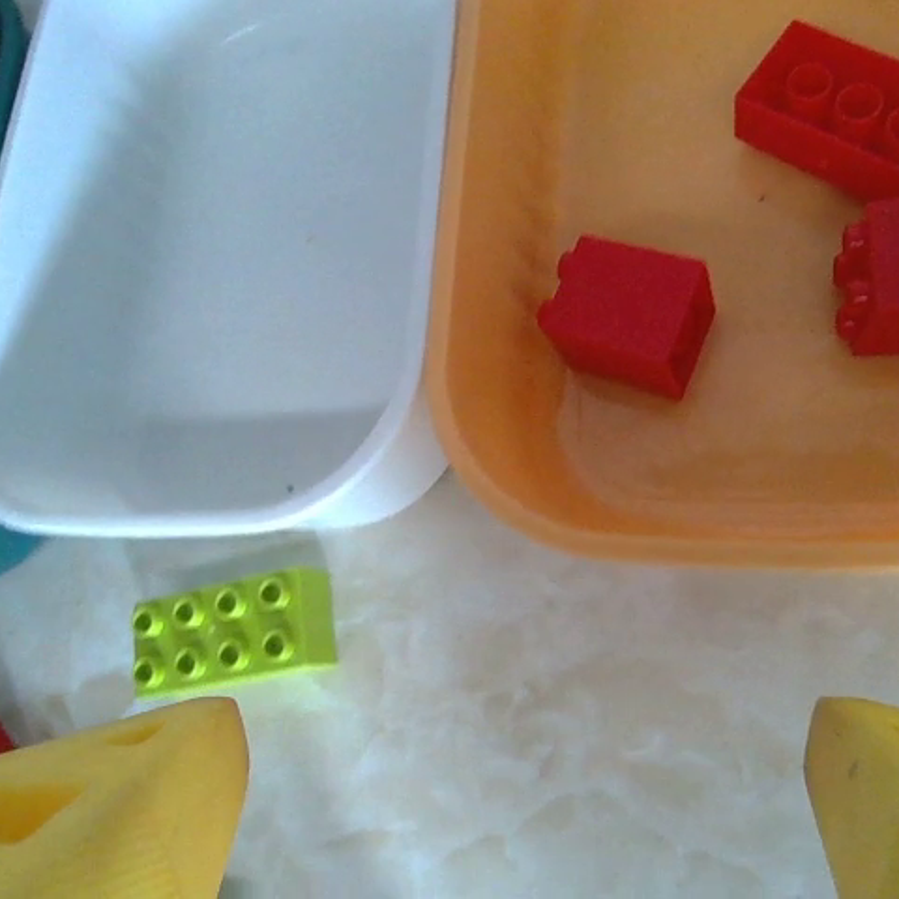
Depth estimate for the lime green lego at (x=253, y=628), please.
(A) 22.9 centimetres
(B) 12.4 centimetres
A
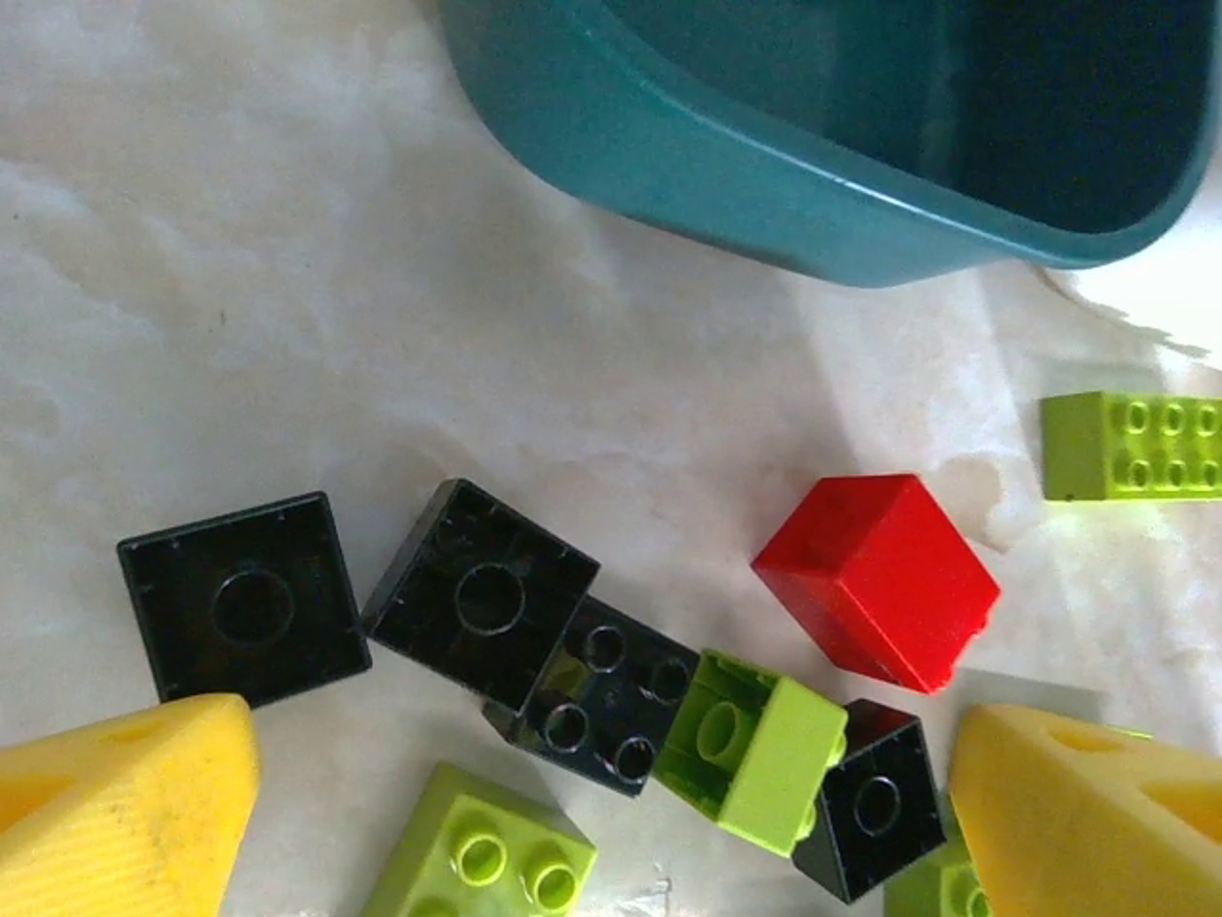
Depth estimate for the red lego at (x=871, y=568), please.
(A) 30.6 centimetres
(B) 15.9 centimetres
B
